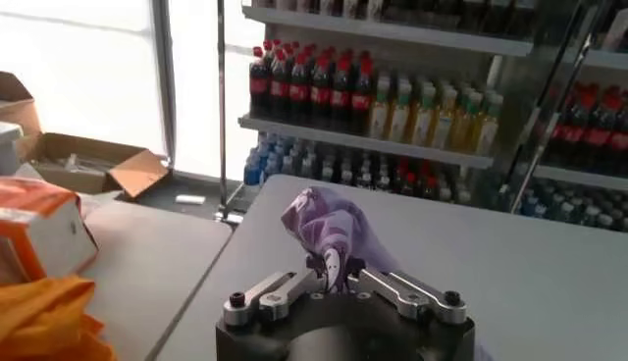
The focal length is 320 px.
- Which object lies further away from the lens, pixel [452, 56] or pixel [172, 180]?
A. pixel [172, 180]
B. pixel [452, 56]
- A
- distance camera pixel [543, 50]
A. 434 mm
B. 201 mm
C. 939 mm
D. 2031 mm
- C
- how far away is pixel [11, 146] from the camera in this shot
A. 718 mm
B. 159 mm
C. 1529 mm
D. 337 mm
- A
- What distance separates pixel [277, 262] from the camera?
A. 794 mm
B. 432 mm
- B
- Please estimate how far pixel [11, 146] lies from pixel [543, 50].
A. 646 mm
B. 3033 mm
C. 1400 mm
- C
- I need to know: is pixel [420, 235] nearer the camera than pixel [242, 55] is?
A. No
B. Yes
- B
- how far is it pixel [172, 180] to pixel [242, 55]
A. 3348 mm
B. 938 mm
C. 1772 mm
D. 6325 mm
- B
